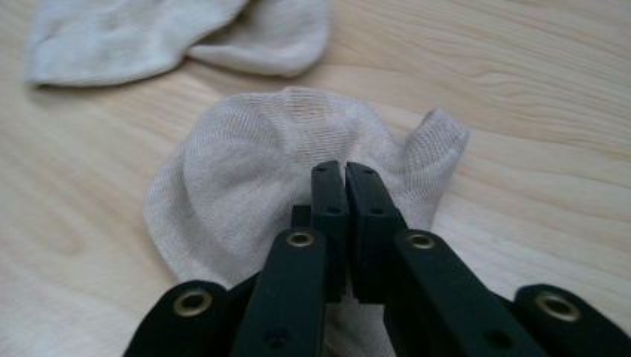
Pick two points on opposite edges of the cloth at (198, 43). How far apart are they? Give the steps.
Actual span ≈ 12.5 cm
Edges: (27, 43), (326, 43)
Span in the image = 326 - 27 = 299 px
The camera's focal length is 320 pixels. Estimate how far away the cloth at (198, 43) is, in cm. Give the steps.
Distance from the camera = focal length * actual span / span in the image = 320 * 12.5 / 299 = 13.4 cm
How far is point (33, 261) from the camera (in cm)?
10.2
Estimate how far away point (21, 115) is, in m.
0.128
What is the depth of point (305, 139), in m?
0.105
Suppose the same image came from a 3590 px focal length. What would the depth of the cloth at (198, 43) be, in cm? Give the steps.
Distance from the camera = focal length * actual span / span in the image = 3590 * 12.5 / 299 = 150.1 cm
